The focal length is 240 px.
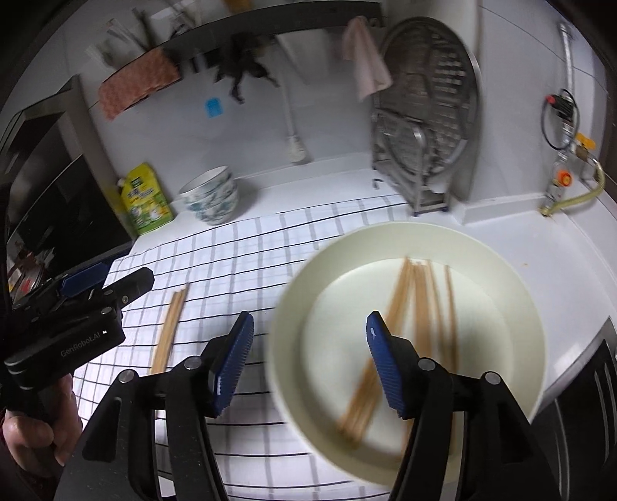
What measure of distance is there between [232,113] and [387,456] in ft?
2.038

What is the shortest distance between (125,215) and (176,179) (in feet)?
0.598

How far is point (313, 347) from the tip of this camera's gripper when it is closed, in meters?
0.133

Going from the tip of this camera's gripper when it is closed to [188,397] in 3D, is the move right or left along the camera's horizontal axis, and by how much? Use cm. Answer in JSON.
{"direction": "left", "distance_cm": 3.9}

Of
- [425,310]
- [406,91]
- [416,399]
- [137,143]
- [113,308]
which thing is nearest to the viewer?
[416,399]

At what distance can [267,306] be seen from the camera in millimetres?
325

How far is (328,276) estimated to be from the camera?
29.3 cm

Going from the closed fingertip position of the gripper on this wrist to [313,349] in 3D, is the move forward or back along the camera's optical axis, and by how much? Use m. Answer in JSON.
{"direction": "forward", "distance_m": 0.119}

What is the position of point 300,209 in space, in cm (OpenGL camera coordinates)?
(-1.5, 9.6, -42.2)

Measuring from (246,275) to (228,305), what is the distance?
59 mm

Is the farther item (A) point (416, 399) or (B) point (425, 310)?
(B) point (425, 310)

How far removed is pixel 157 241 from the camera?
50.2 centimetres

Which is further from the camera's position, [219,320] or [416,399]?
[219,320]

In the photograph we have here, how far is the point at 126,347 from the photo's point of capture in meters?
0.301

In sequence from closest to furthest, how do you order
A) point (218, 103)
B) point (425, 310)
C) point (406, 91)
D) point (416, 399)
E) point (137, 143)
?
point (416, 399), point (425, 310), point (406, 91), point (218, 103), point (137, 143)

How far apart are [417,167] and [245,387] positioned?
0.416 meters

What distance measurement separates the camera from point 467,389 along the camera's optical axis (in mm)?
64

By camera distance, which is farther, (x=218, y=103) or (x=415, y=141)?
(x=218, y=103)

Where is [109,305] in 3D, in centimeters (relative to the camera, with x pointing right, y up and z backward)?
(-11.8, -2.5, -10.1)

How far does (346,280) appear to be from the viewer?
303 millimetres

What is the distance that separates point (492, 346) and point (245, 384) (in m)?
0.296

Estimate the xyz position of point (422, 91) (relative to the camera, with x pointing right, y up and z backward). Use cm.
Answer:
(18.4, 27.8, -27.8)

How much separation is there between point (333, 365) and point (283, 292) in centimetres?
9.3

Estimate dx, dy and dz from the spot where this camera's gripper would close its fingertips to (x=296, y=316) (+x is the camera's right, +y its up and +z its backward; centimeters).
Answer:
(-1.6, -2.3, -12.9)

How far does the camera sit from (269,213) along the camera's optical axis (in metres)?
0.484

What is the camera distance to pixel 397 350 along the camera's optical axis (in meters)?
0.086

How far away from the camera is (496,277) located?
22.8cm
